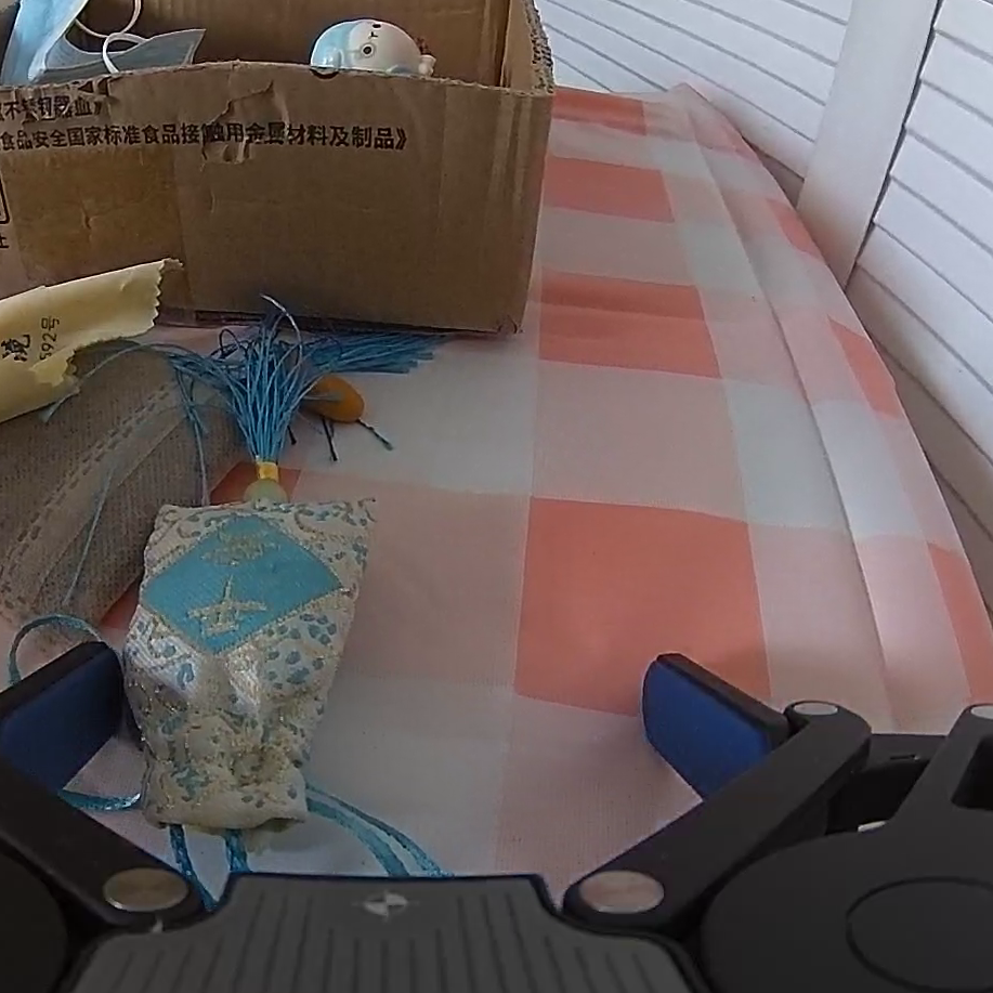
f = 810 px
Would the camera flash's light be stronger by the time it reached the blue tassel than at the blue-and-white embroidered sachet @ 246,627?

No

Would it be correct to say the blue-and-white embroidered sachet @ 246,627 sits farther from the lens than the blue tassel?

No

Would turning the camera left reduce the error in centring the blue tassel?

Yes

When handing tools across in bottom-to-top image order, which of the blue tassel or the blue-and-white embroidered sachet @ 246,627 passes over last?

The blue tassel

